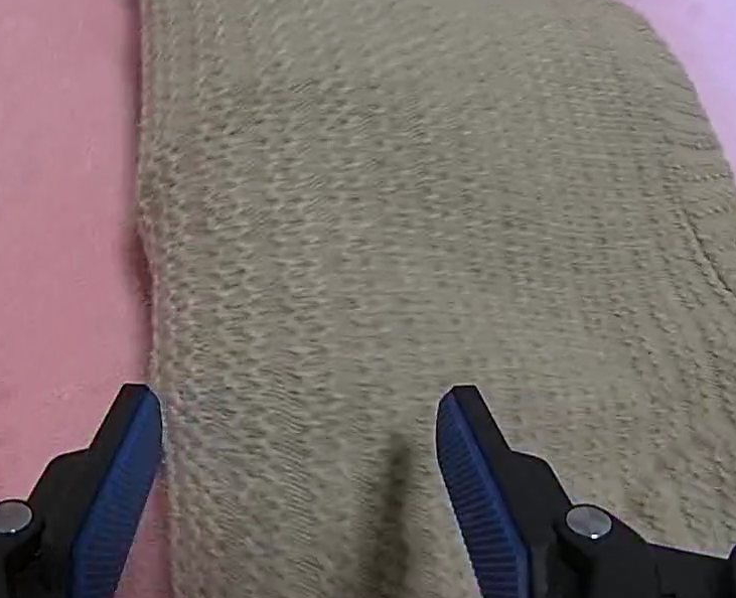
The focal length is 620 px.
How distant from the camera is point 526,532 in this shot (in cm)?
8.6

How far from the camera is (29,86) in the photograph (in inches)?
7.10

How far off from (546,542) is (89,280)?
0.481ft

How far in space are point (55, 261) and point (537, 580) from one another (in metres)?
0.16

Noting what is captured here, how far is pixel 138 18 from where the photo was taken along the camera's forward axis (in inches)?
8.23

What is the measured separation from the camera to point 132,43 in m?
0.20

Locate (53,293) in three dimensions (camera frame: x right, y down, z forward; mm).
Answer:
(-92, 0, 166)

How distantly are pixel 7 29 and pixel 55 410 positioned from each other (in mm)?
140

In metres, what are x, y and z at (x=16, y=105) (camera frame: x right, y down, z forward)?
(-0.117, -0.064, 0.176)

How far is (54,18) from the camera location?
19.3cm

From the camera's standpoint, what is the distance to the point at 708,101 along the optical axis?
36.3cm

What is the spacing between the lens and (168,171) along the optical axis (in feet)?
0.55

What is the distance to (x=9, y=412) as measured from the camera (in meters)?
0.15

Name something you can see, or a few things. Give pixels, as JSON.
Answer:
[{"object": "beige knitted sweater", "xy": [396, 166]}]

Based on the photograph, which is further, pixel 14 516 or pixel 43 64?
pixel 43 64

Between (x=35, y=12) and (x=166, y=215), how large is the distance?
0.11 m
